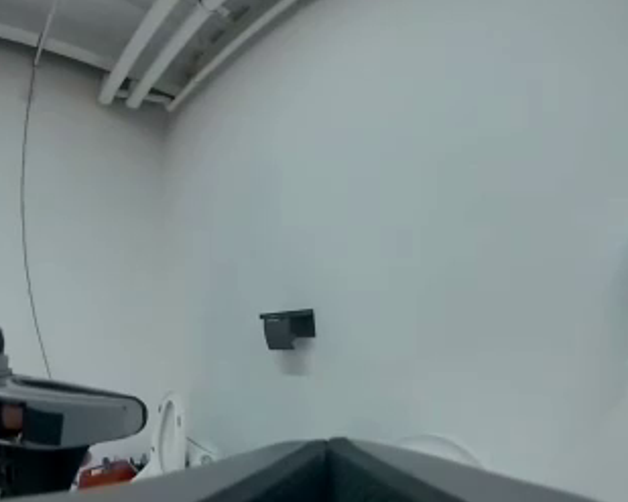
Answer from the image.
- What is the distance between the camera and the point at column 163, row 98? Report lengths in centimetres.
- 198.8 cm
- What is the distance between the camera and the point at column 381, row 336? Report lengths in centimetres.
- 89.6 cm
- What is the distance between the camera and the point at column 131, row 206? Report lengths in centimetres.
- 179.2 cm
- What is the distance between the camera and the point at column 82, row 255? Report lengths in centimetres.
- 150.6 cm
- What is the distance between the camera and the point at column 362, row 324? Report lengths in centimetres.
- 94.0 cm
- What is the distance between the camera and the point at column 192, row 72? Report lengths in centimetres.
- 213.6 cm
